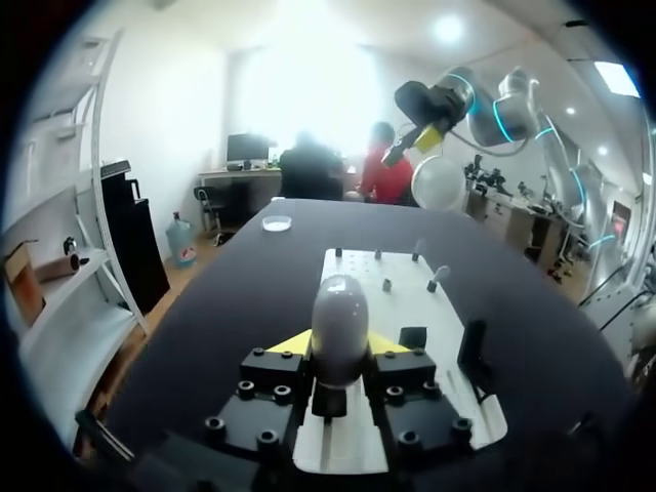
The earbud case at [338, 306] and the spot at pixel [384, 90] are 304 cm apart.
The real-world distance between the spot at pixel [518, 280] and the spot at pixel [195, 208] is approximately 271 cm.
The distance from the camera to the earbud case at [338, 306] comes out to 8 cm.
The Euclidean distance from the spot at pixel [275, 265] to the spot at pixel [216, 249] measures 198 cm.
The z-distance from the camera to the spot at pixel [378, 210] is 61 cm.
Between the spot at pixel [378, 210] and the spot at pixel [499, 332], the distance is 48 cm.
